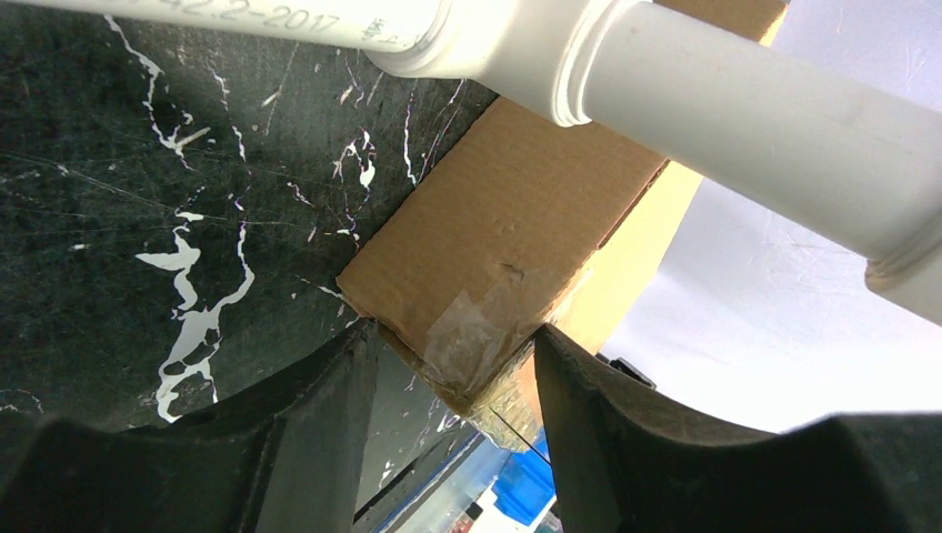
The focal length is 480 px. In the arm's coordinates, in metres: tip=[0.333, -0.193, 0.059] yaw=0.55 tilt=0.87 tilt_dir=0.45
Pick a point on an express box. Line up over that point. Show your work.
Express box: at (500, 222)
Going straight down, the gripper lands at: (454, 328)
Offset right in the picture: about 0.031 m
Offset up in the picture: about 0.016 m
Picture right, in the arm's axes = (cos(yaw), sin(yaw)) = (cos(0.55), sin(0.55)) = (0.853, 0.523)
Picture up, in the arm's axes = (-sin(yaw), cos(yaw)) = (-0.523, 0.853)
Move = offset right * picture right + offset up * picture up = 0.031 * (0.853, 0.523) + 0.016 * (-0.523, 0.853) = (0.018, 0.030) m
Goal = tip + move = (0.333, -0.193) + (0.018, 0.030) = (0.351, -0.163) m
Distance to move = sqrt(0.018^2 + 0.030^2) = 0.035 m
Lined up before the move (within 0.02 m)? 0.035 >= 0.02, so no
